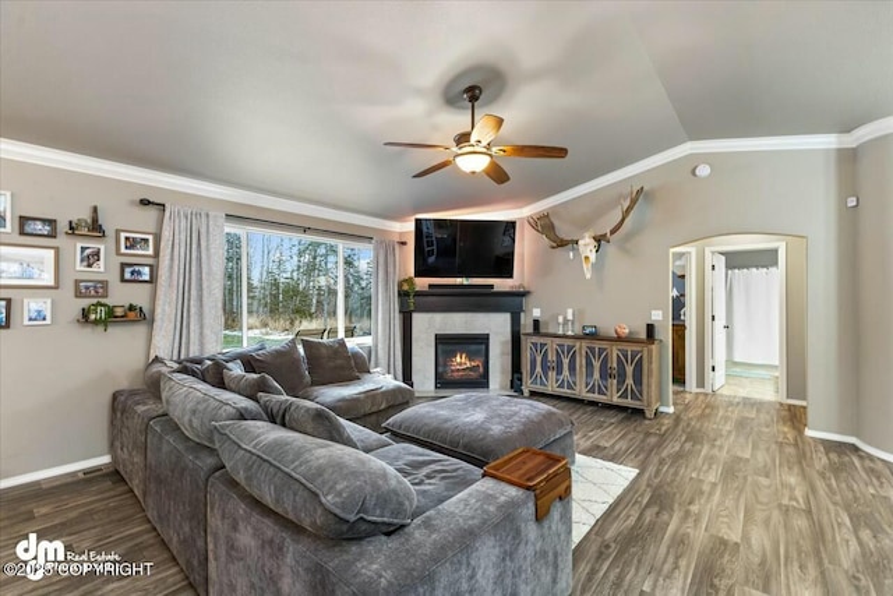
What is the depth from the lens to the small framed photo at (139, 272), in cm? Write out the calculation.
Edges: (120, 272), (154, 273)
Real size parallel to the image plane ≈ 30.4 cm
Size in the image = √((154 - 120)² + (273 - 272)²) = 34 px
Focal length ≈ 390 px
Distance from the camera = focal length × real size / size in the image = 390 × 30.4 / 34 = 348.7 cm
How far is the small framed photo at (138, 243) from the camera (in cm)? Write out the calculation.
Edges: (116, 242), (155, 244)
Real size parallel to the image plane ≈ 35.1 cm
Size in the image = √((155 - 116)² + (244 - 242)²) = 39 px
Distance from the camera = focal length × real size / size in the image = 390 × 35.1 / 39 = 351.0 cm
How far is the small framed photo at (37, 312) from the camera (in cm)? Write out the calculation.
Edges: (22, 312), (52, 312)
Real size parallel to the image plane ≈ 22.7 cm
Size in the image = 52 - 22 = 30 px
Distance from the camera = focal length × real size / size in the image = 390 × 22.7 / 30 = 295.1 cm
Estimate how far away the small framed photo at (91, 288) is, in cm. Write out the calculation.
Edges: (74, 289), (108, 290)
Real size parallel to the image plane ≈ 28.3 cm
Size in the image = √((108 - 74)² + (290 - 289)²) = 34 px
Distance from the camera = focal length × real size / size in the image = 390 × 28.3 / 34 = 324.6 cm
